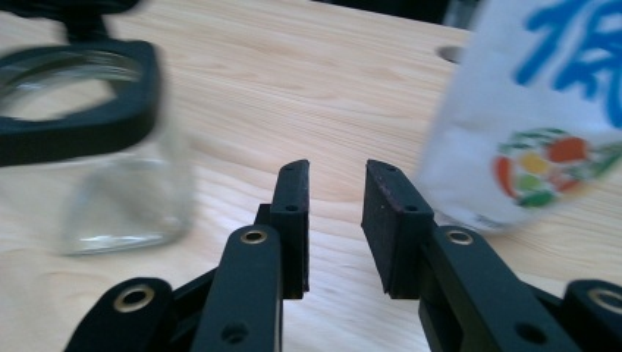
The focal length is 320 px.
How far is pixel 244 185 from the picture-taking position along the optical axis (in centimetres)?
20.2

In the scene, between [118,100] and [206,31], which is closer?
[118,100]

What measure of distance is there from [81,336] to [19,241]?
0.168 meters

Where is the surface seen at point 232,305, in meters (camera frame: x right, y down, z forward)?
(-0.013, 0.022, 0.053)

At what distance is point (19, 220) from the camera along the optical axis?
17.8cm

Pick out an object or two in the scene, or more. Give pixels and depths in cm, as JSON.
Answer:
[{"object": "jar", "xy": [94, 147], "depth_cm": 11.6}]

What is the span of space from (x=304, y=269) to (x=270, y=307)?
2.8 centimetres

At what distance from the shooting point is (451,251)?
6.6cm

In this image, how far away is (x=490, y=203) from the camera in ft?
0.473

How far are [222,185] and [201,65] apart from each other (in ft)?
0.562

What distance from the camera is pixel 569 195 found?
135mm

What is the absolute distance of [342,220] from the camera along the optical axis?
0.607ft

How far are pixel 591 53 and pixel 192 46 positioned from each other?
345mm

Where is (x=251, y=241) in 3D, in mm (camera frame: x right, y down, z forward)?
(-13, 15, 71)

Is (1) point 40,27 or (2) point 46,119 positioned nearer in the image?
(2) point 46,119

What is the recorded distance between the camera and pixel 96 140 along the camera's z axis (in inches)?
4.48

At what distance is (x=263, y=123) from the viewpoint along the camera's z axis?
25.0 cm

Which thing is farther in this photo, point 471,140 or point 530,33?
point 471,140
